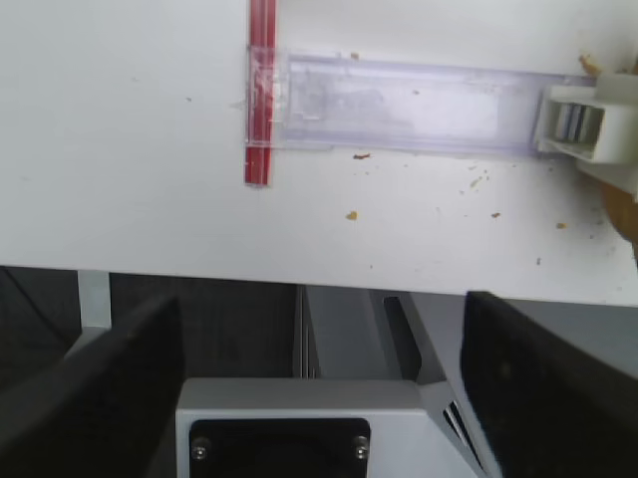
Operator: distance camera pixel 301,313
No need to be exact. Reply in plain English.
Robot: Pixel 301,313 sits 86 centimetres from the camera.
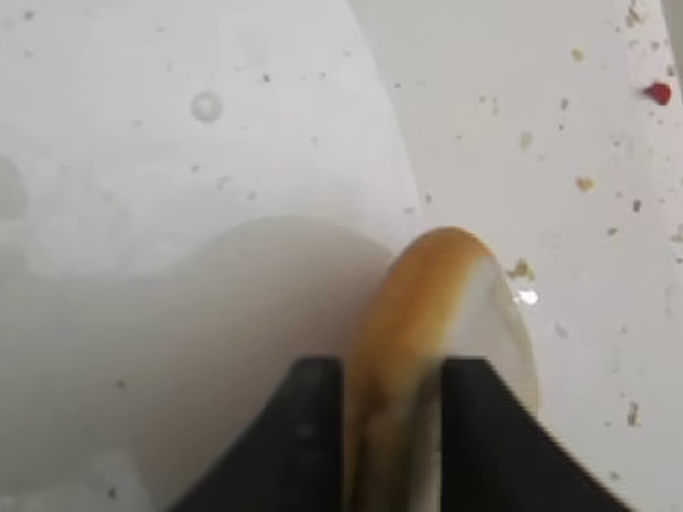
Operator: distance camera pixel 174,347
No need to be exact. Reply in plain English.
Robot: Pixel 174,347 sits 18 centimetres from the camera.
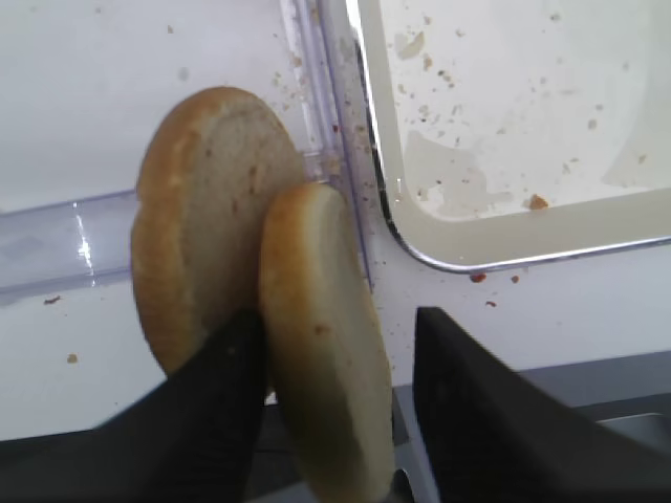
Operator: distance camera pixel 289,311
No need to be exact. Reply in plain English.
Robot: Pixel 289,311 sits 10 centimetres from the camera.
